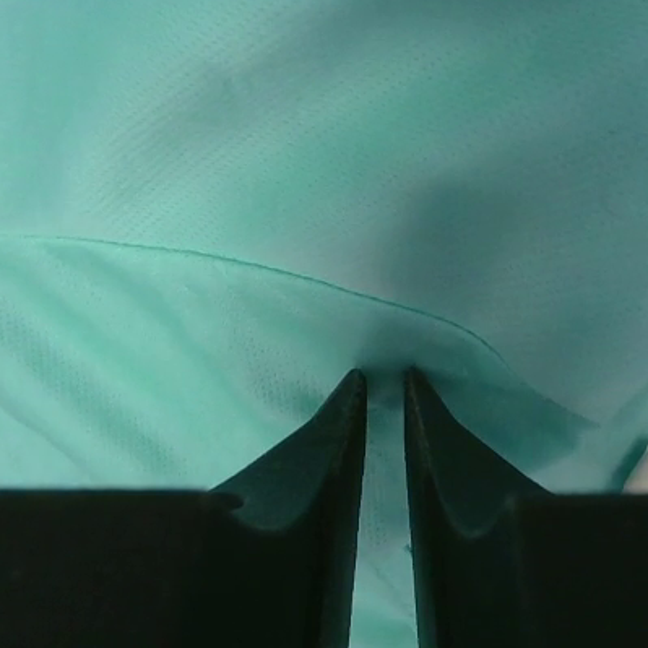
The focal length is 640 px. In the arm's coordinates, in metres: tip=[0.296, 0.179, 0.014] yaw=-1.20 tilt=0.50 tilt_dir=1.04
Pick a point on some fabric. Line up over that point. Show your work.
Fabric: pixel (569, 159)
Spot straight below the gripper: (384, 383)
Error right in the picture: about 0.035 m
Error up in the picture: about 0.054 m
Picture right, in the arm's axes = (cos(yaw), sin(yaw)) = (cos(-1.20), sin(-1.20)) = (0.362, -0.932)
Picture up, in the arm's axes = (-sin(yaw), cos(yaw)) = (0.932, 0.362)
Move = error right * picture right + error up * picture up = 0.035 * (0.362, -0.932) + 0.054 * (0.932, 0.362) = (0.063, -0.013) m
Goal = tip + move = (0.296, 0.179) + (0.063, -0.013) = (0.359, 0.166) m
Distance to move = sqrt(0.063^2 + (-0.013)^2) = 0.064 m
Lined up before moving (within 0.02 m)? 0.064 >= 0.02, so no
